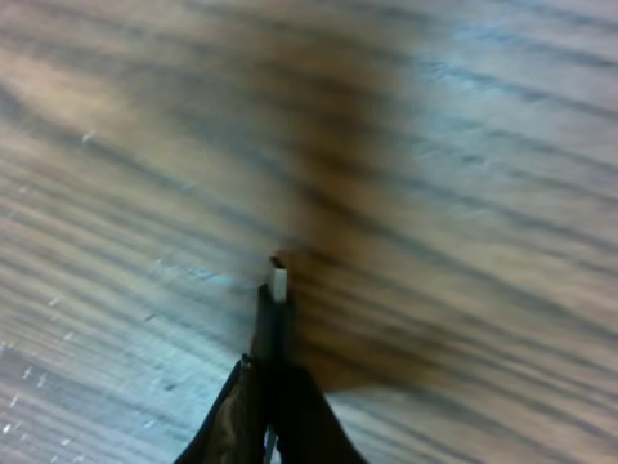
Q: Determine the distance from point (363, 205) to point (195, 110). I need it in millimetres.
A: around 41 mm
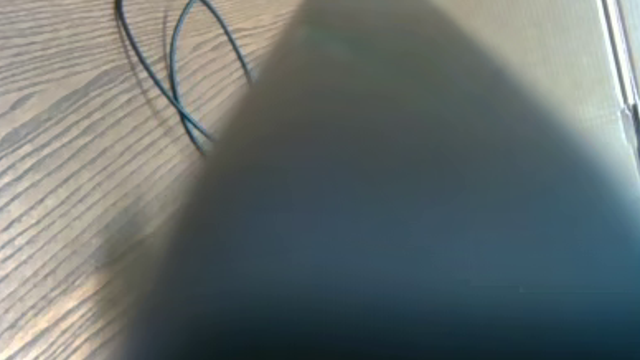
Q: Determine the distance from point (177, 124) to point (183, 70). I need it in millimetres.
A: around 67 mm
